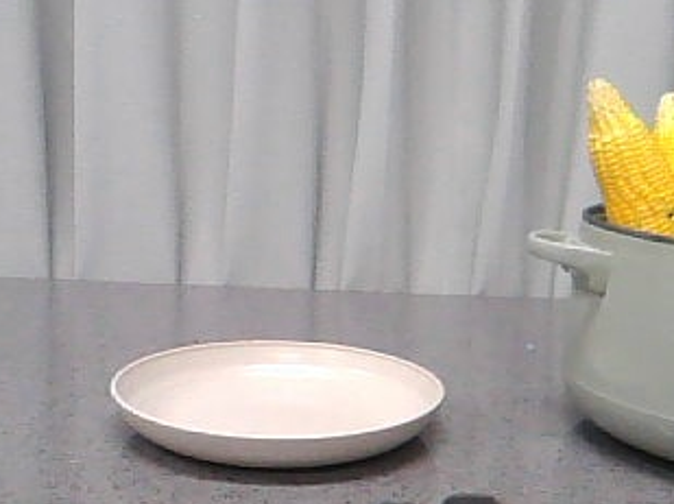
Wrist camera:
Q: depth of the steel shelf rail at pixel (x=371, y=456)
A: I don't see a steel shelf rail.
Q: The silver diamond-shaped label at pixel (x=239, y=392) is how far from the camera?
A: There isn't a silver diamond-shaped label in this view.
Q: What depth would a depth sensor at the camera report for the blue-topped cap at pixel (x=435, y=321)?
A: I can't find the blue-topped cap in this picture.
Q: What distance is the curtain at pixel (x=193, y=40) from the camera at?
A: roughly 102.8 centimeters
